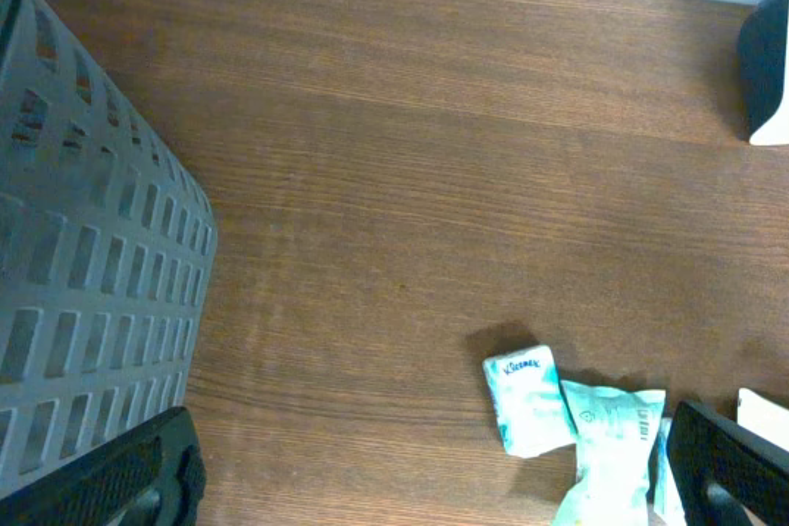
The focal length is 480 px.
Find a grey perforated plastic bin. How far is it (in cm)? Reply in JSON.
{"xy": [90, 232], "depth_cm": 21.4}
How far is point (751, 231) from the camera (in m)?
0.42
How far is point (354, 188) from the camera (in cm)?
41.2
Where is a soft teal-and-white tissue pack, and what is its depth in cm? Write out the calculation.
Pixel: (534, 423)
Endpoints: (514, 352), (542, 453)
Span in pixels = √((542 - 514)² + (453 - 352)²) = 105 px
True span ≈ 7.6 cm
Depth = focal length · true span / span in pixels = 480 · 7.6 / 105 = 34.7 cm
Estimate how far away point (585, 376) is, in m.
0.39
